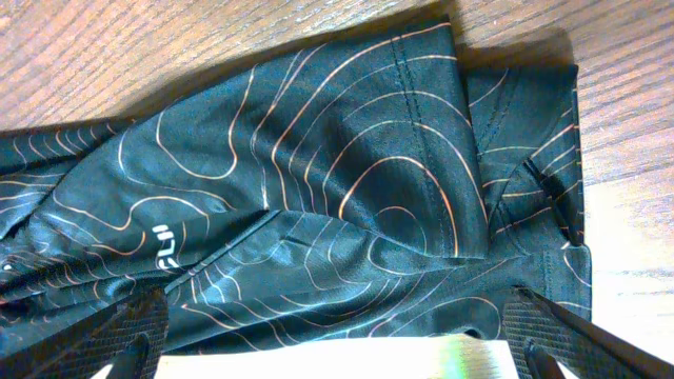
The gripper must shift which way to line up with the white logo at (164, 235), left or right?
left

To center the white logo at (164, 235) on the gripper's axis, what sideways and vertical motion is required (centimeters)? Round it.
left by 10; down by 4

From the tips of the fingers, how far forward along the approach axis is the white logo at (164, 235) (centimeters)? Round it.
10

